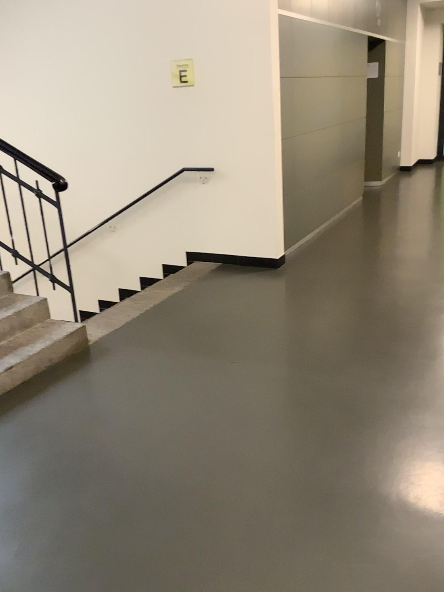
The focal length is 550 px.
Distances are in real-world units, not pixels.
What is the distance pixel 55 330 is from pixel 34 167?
1016 millimetres

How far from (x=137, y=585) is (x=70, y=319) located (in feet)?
7.28

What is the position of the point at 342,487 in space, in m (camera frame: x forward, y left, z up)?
(2.15, -0.47, -0.75)

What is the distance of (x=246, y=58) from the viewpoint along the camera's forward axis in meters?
4.43

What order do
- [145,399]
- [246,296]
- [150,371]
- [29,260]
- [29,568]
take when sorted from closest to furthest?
[29,568], [145,399], [150,371], [29,260], [246,296]

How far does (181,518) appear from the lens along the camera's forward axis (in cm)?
204

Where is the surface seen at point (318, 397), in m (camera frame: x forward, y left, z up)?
(2.81, -0.50, -0.52)

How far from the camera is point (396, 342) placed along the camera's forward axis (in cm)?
333

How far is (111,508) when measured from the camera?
2113mm

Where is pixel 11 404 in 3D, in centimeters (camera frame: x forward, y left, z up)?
(289, 111, -57)

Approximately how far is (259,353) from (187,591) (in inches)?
67.9

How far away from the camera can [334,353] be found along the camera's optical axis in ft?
10.7

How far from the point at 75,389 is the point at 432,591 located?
200cm

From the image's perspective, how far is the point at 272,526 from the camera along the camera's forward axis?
1.98 meters

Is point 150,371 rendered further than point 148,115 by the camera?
No

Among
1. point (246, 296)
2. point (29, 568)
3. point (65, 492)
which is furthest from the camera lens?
point (246, 296)

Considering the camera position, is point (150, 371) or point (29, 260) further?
point (29, 260)

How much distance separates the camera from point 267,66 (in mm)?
4355

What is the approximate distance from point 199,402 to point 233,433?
33 cm

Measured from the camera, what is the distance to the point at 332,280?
4.47 m

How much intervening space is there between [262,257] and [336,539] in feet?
10.7

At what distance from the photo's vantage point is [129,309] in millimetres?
4165

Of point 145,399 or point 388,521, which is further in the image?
point 145,399
